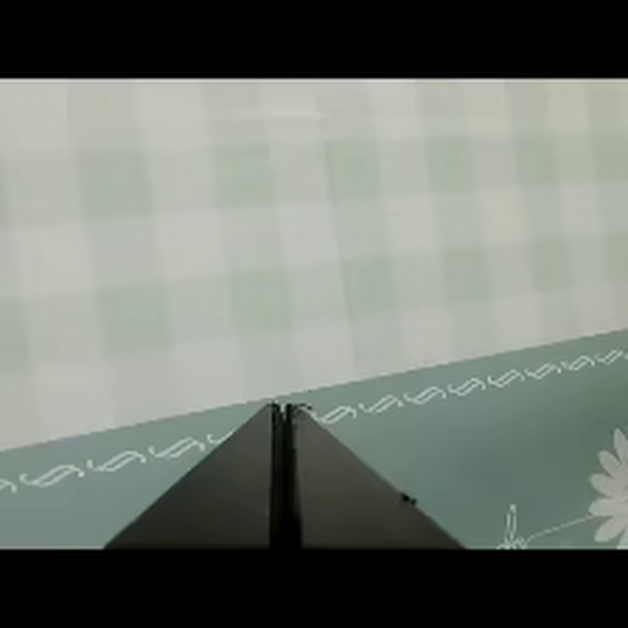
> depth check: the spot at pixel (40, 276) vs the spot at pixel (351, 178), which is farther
the spot at pixel (351, 178)
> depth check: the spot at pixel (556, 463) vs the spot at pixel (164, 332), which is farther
the spot at pixel (556, 463)
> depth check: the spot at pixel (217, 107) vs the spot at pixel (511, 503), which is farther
the spot at pixel (511, 503)
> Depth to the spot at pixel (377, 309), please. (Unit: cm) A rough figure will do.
45 centimetres
